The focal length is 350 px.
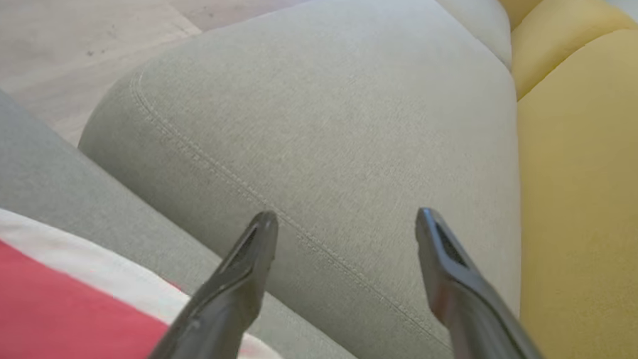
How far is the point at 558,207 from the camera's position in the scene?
0.560m

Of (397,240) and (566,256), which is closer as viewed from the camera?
(397,240)

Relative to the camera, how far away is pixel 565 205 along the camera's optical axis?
54.7 centimetres

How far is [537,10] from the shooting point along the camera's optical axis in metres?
1.854

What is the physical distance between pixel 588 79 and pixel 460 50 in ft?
1.046

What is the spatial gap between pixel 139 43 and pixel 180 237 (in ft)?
2.598

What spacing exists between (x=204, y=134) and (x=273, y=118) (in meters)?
0.074

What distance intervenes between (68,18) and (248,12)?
557 mm

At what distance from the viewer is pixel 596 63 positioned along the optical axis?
852 millimetres

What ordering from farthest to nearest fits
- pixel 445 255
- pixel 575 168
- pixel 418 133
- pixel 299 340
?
pixel 575 168
pixel 418 133
pixel 299 340
pixel 445 255

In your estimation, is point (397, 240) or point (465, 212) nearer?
point (397, 240)

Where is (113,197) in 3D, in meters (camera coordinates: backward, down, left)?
(-0.257, 0.013, 0.147)

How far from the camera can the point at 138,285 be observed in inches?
8.39

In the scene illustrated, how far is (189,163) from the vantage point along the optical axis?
0.345 meters

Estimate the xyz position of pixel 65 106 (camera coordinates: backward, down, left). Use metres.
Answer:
(-0.683, -0.136, 0.478)

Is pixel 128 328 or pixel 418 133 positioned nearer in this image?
pixel 128 328

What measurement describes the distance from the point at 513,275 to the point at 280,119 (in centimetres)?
36.3

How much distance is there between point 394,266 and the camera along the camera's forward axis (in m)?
0.354

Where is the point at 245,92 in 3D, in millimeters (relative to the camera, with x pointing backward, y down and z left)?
(-389, -94, 79)

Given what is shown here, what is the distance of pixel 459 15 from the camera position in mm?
1187

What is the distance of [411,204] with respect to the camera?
1.329 feet

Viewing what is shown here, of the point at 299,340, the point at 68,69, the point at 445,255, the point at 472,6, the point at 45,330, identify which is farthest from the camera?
the point at 472,6

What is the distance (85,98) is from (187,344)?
80.3cm
